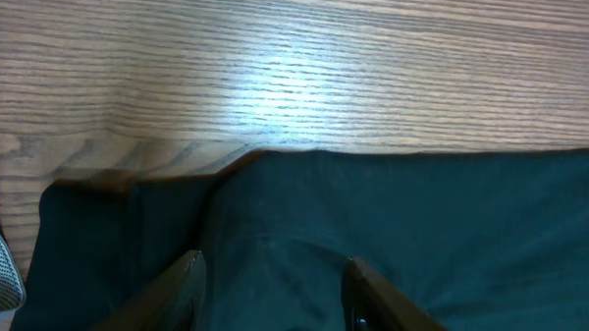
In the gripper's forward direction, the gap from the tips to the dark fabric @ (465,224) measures 0.124 meters.
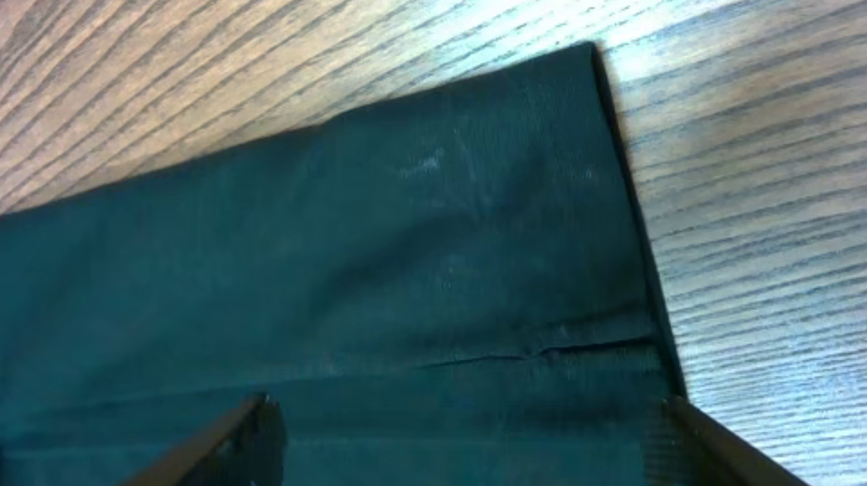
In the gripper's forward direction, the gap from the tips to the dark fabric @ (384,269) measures 0.121 meters.
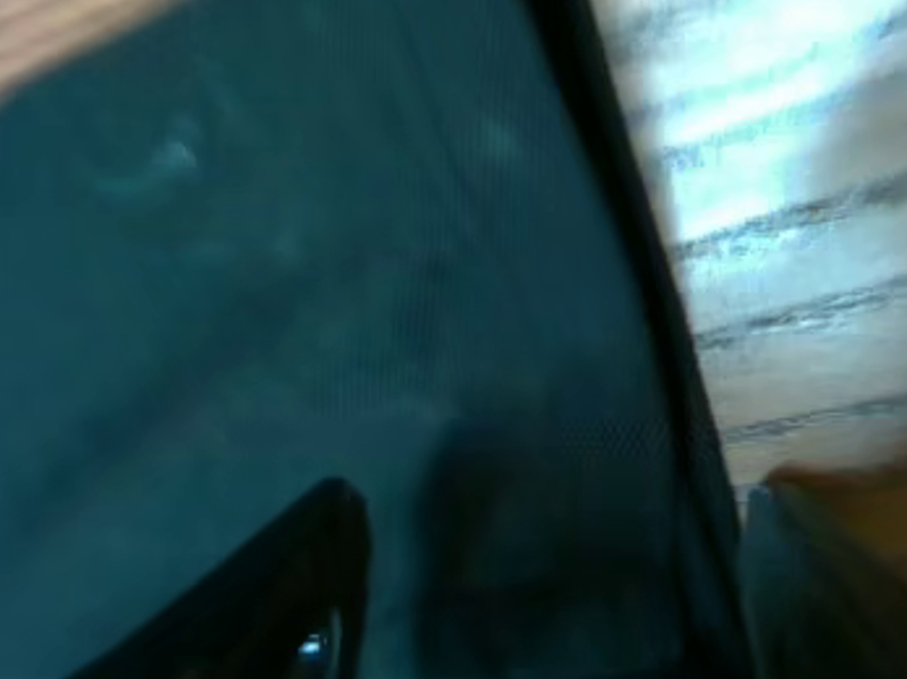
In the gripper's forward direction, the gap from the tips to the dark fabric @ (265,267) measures 0.037 meters.
